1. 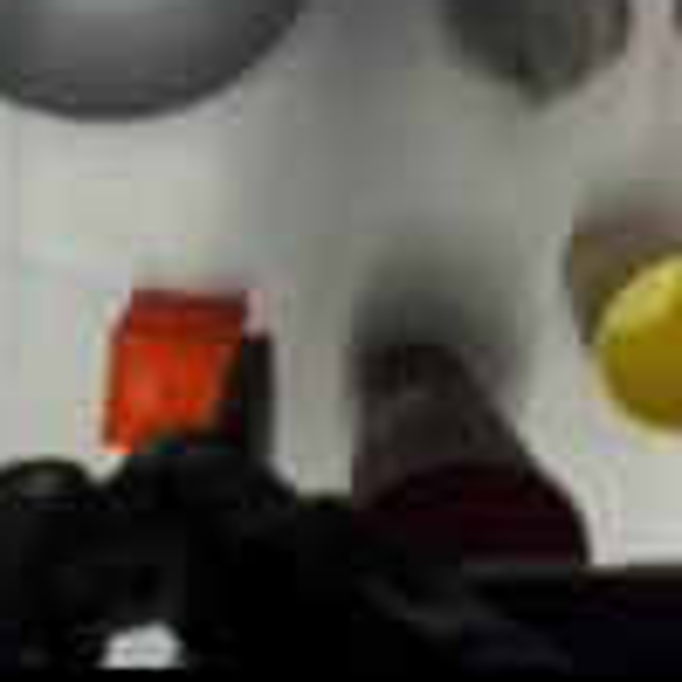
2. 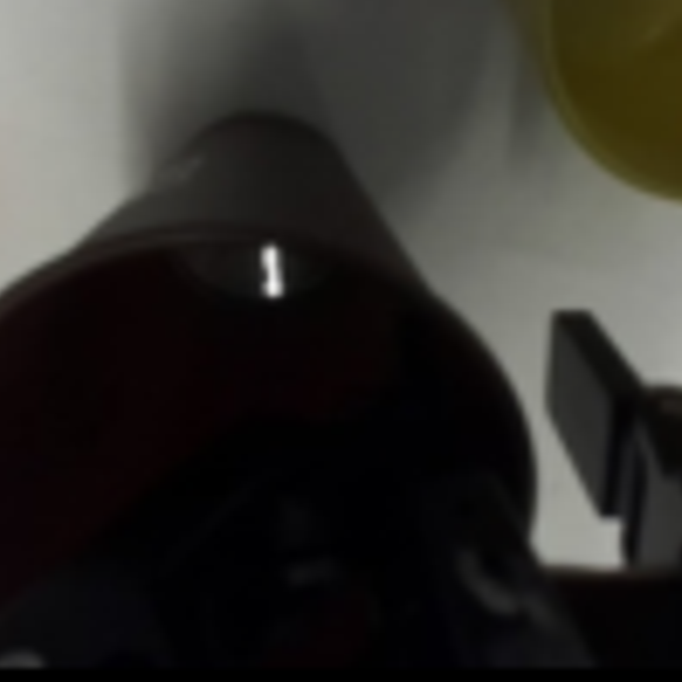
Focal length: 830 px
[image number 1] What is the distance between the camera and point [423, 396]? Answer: 348 millimetres
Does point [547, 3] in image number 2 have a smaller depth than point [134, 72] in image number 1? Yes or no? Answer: yes
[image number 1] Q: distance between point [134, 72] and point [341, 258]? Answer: 130 millimetres
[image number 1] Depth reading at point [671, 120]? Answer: 380 millimetres
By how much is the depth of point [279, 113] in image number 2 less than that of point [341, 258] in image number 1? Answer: 174 millimetres
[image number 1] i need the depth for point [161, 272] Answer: 404 millimetres
